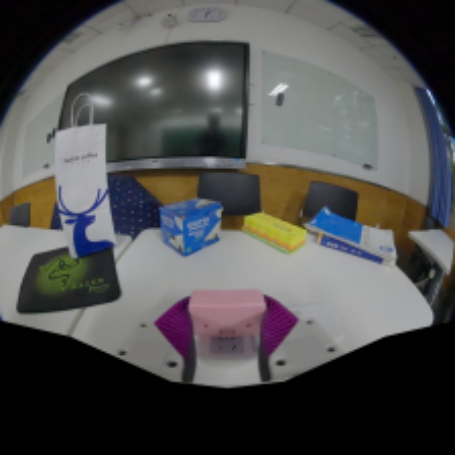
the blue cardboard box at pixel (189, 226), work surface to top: 9 cm
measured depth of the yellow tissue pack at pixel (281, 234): 39 cm
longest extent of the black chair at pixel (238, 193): 41 cm
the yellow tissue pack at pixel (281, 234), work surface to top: 4 cm
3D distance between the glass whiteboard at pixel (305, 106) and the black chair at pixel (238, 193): 103 cm
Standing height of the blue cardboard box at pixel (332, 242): 2 cm
